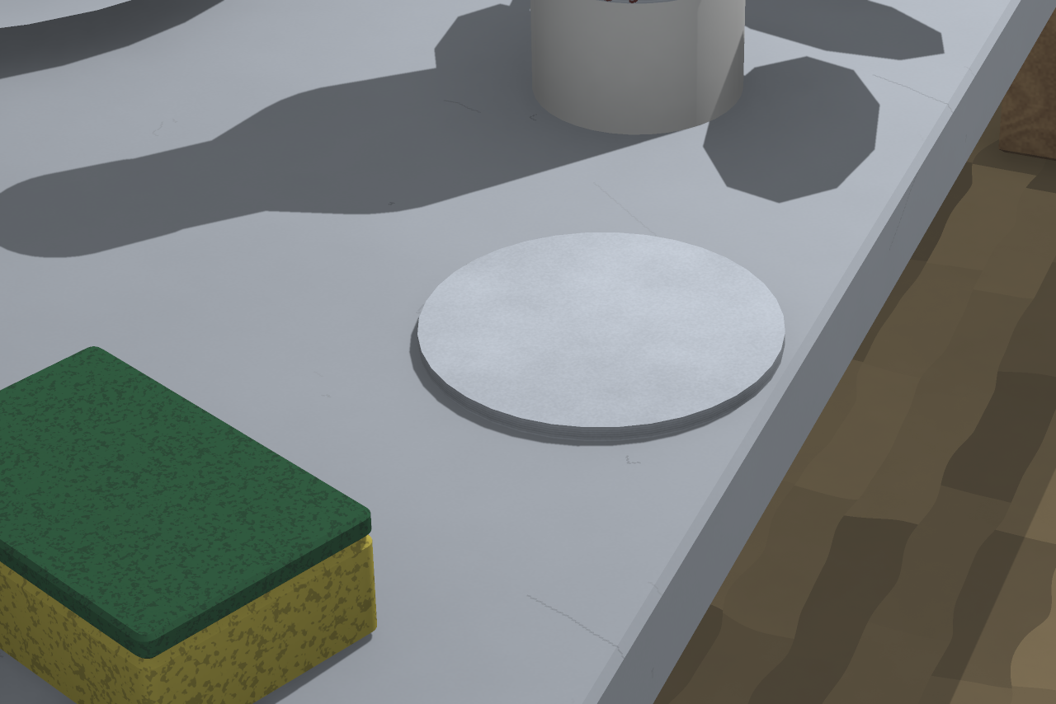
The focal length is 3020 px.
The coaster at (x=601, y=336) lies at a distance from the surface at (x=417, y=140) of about 5 in.
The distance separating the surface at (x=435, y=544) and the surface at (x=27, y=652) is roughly 4 in.
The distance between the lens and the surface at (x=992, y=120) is 91 in.
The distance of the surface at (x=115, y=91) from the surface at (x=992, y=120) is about 60 in.
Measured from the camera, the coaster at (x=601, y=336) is 29 in away.
